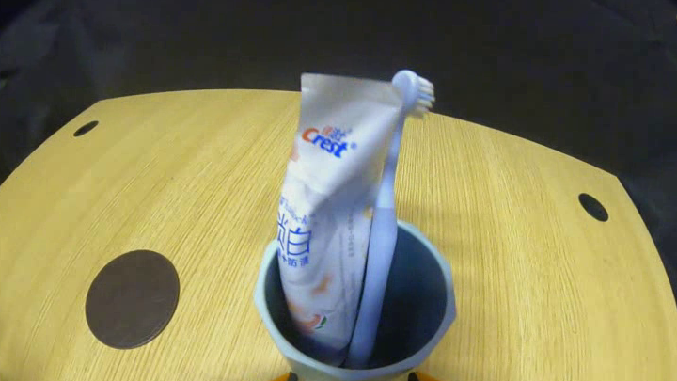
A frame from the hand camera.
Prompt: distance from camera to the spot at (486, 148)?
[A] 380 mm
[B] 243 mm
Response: A

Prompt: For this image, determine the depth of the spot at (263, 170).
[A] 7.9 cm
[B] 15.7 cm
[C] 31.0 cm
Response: C

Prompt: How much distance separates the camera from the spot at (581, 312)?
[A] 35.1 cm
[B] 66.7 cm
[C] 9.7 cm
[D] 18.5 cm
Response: D

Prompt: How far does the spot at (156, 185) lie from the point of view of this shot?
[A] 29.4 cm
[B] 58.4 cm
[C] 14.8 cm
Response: A

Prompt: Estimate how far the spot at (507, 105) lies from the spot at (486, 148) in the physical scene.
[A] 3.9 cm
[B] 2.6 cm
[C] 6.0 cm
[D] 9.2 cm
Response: D

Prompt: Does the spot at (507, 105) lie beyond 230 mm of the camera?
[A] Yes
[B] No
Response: A

